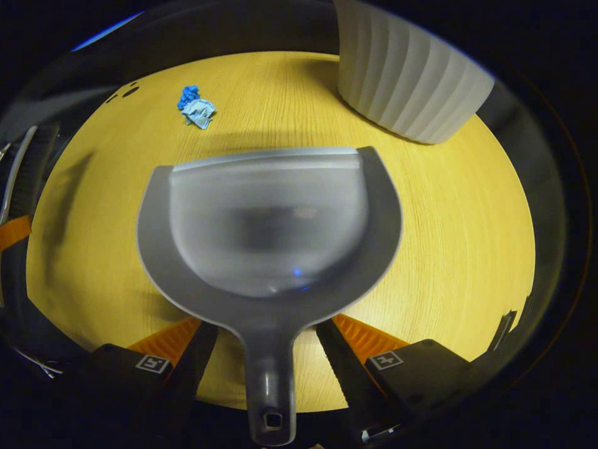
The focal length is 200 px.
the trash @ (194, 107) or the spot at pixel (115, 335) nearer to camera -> The spot at pixel (115, 335).
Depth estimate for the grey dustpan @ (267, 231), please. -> ~15.7 cm.
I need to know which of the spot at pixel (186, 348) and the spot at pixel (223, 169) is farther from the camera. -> The spot at pixel (223, 169).
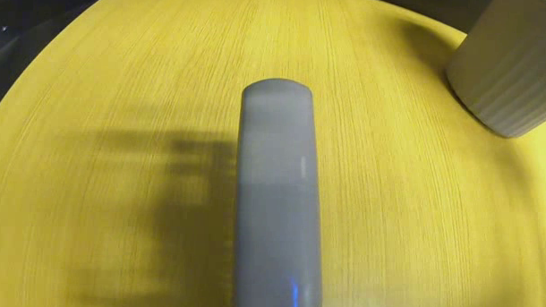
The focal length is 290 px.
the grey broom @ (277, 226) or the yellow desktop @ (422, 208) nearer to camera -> The grey broom.
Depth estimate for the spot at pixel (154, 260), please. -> ~16.9 cm.
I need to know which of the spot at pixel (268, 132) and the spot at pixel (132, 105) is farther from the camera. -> The spot at pixel (132, 105).
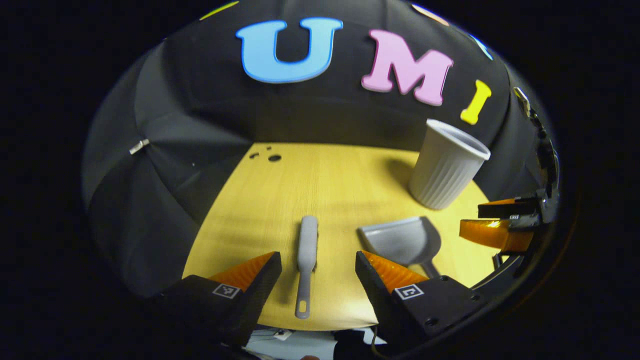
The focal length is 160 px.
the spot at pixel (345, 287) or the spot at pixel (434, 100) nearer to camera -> The spot at pixel (345, 287).
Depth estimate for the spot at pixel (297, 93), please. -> ~47.0 cm.
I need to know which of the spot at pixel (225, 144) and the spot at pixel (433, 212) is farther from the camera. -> The spot at pixel (225, 144).
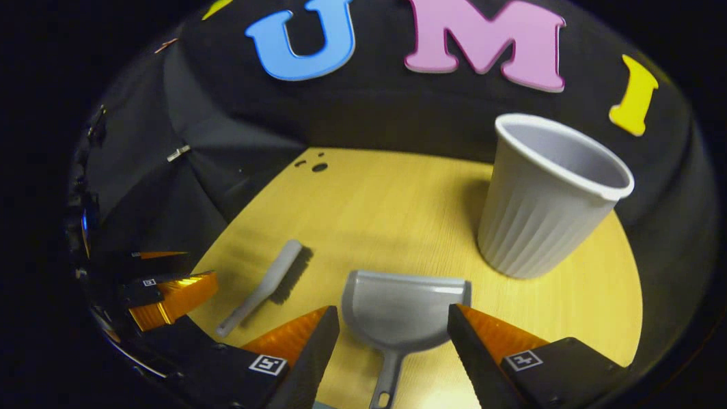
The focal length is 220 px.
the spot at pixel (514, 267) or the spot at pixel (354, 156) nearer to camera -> The spot at pixel (514, 267).
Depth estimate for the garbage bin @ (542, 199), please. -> ~18.0 cm.
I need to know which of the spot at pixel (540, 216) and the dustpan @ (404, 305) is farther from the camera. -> The dustpan @ (404, 305).
